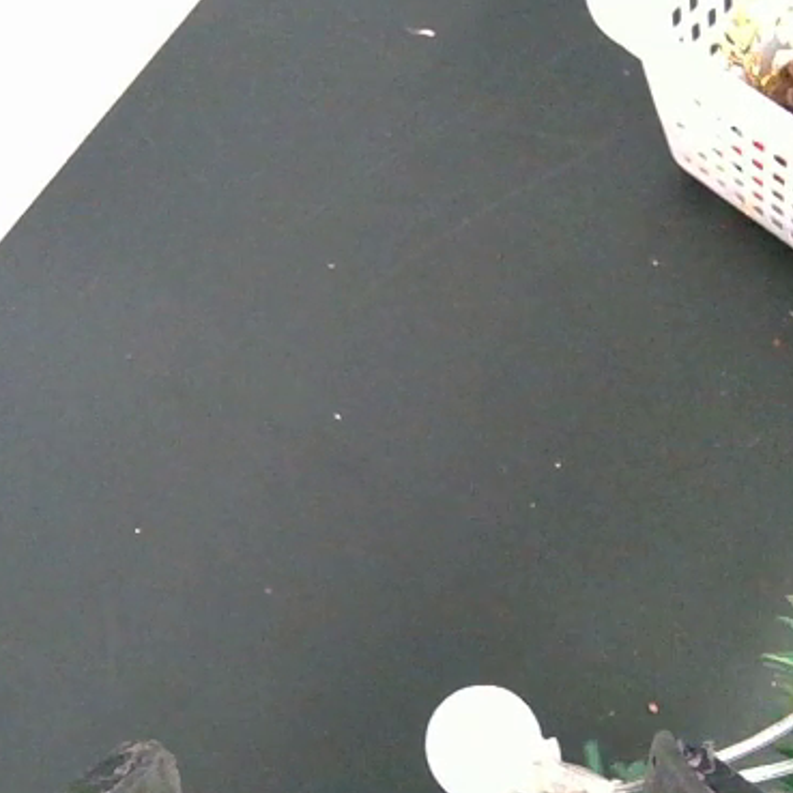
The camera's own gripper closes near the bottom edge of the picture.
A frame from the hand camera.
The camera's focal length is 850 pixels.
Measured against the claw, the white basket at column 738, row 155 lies right.
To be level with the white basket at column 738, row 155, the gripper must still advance 285 mm.
